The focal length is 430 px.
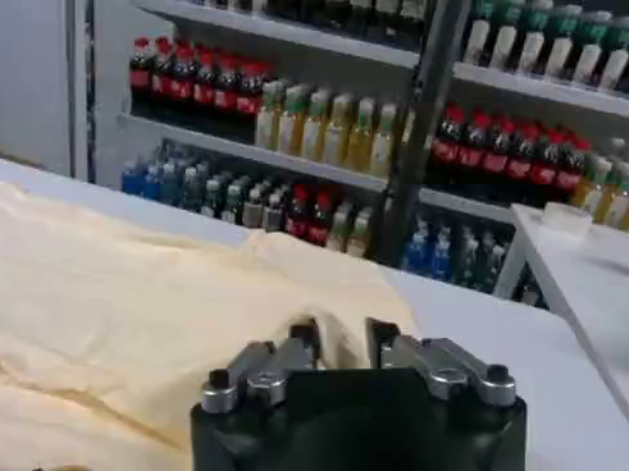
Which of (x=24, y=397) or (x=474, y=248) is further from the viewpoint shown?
(x=474, y=248)

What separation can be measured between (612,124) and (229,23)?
1.251m

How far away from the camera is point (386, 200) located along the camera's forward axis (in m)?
1.196

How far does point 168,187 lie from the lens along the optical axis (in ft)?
4.682

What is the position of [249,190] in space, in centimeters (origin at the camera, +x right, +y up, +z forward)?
(-22.3, 15.5, 147.3)

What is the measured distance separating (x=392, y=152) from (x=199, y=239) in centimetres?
86.3

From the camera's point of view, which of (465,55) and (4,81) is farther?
(4,81)

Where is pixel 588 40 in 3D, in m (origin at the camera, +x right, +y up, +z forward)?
(0.723, 0.515, 1.084)

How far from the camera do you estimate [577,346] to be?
17.96 inches

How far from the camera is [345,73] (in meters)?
1.499

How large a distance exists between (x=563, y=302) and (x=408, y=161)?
25.09 inches

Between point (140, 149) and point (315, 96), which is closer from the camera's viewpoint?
point (315, 96)

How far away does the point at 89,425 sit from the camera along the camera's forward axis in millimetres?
263

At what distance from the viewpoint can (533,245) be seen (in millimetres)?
780

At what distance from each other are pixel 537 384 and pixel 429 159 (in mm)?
923

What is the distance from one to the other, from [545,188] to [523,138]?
0.158 m

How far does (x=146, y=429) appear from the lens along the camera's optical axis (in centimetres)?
26.9

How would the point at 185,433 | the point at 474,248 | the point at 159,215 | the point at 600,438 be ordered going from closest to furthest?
the point at 185,433
the point at 600,438
the point at 159,215
the point at 474,248

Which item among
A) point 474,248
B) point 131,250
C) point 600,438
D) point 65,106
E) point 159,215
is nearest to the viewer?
point 600,438

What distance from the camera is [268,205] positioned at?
1391mm

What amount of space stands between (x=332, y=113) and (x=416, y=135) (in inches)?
11.38

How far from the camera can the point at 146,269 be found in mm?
439

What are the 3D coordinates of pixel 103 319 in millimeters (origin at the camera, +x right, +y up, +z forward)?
(-175, -70, 358)
